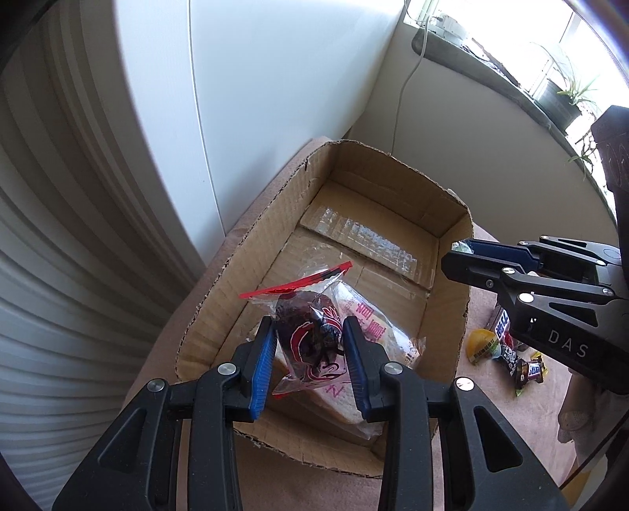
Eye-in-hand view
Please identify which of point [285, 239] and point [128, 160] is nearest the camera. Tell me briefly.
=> Looks like point [128, 160].
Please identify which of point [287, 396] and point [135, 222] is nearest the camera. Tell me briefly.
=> Looks like point [287, 396].
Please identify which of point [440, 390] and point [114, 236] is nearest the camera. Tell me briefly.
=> Looks like point [440, 390].
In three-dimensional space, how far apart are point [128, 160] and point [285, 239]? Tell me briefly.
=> Roughly 15.0 cm.
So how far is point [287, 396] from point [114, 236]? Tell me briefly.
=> About 25.7 cm.
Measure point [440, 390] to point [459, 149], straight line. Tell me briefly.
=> The distance is about 71.2 cm.
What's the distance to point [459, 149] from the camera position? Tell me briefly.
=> Around 54.1 cm.
